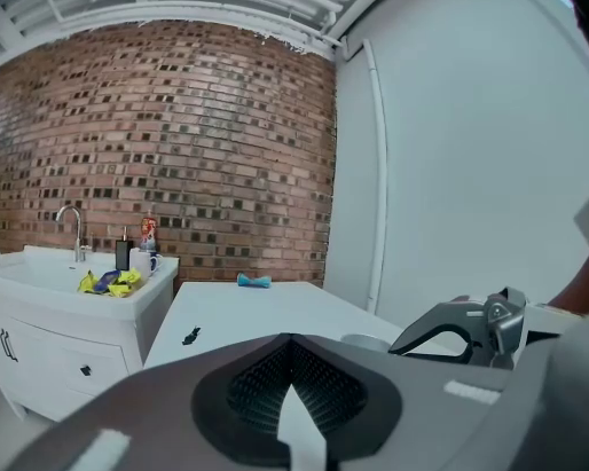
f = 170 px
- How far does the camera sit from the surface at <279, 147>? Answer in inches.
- approximately 37.1 inches
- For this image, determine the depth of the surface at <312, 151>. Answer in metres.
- approximately 1.035 metres
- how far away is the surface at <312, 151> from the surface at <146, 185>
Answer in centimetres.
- approximately 94.0 centimetres
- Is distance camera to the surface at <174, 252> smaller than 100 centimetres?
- yes
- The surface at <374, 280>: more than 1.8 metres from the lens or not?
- no
